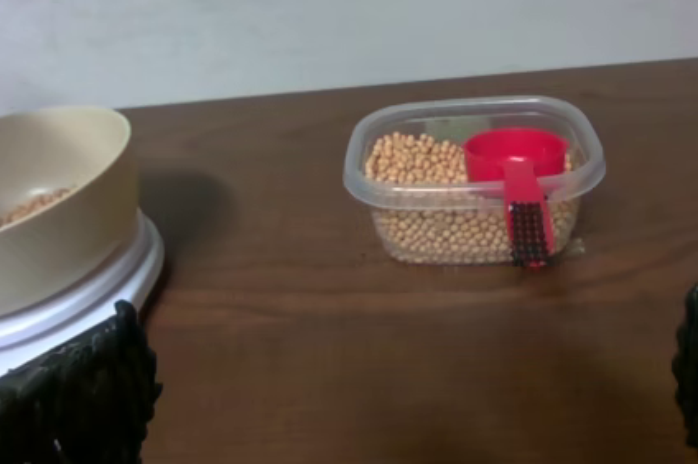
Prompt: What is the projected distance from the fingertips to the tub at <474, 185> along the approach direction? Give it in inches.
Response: 7.7

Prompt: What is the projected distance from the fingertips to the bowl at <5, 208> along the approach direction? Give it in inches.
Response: 10.2

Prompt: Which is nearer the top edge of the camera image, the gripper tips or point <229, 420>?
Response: the gripper tips

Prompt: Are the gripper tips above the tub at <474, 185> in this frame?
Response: no

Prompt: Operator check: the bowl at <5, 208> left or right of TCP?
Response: left

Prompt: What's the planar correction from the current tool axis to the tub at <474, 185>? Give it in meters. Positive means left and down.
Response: (-0.039, 0.063)

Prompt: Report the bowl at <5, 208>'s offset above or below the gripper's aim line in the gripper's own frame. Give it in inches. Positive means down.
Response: 4.5

